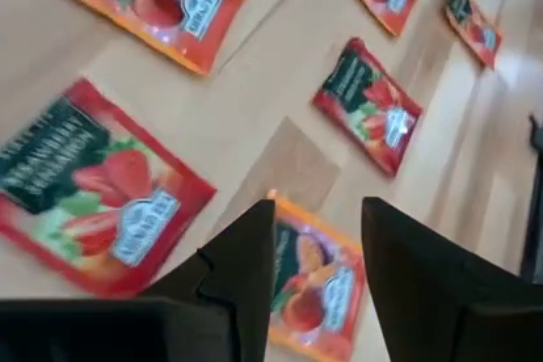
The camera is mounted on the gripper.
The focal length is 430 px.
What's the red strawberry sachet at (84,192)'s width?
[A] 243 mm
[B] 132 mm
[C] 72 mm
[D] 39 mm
C
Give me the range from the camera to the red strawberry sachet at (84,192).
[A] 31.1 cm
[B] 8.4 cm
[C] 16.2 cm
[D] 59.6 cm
C
